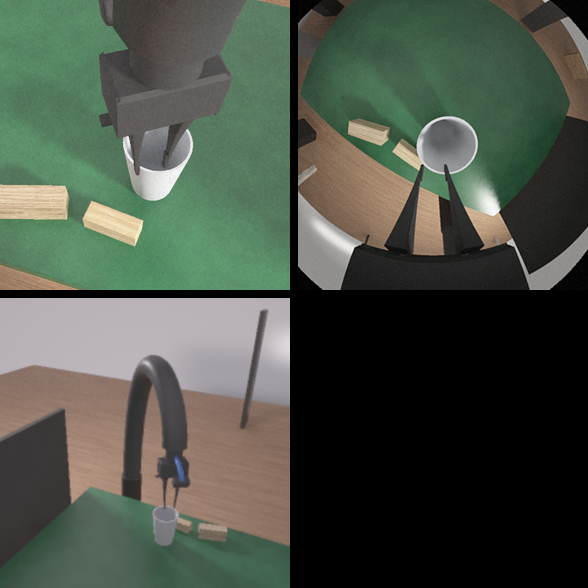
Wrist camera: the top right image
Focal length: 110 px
Looking at the cup at (447, 145) and pixel (404, 173), the camera sits closer to the cup at (447, 145).
The cup at (447, 145) lies at a distance from the block at (408, 154) of about 0.087 m.
The camera sees pixel (535, 201) at a depth of 0.352 m.
Between pixel (423, 114) and pixel (394, 59), the distance is 0.152 m.
The actual distance between pixel (371, 170) and pixel (404, 173) is close to 1.269 m.
From the viewpoint of this photo, the block at (408, 154) is 0.235 m away.
Seen from the camera, pixel (388, 55) lies at a depth of 0.187 m.
Comparing pixel (330, 96) with pixel (371, 170), the nearer to the camera is pixel (330, 96).
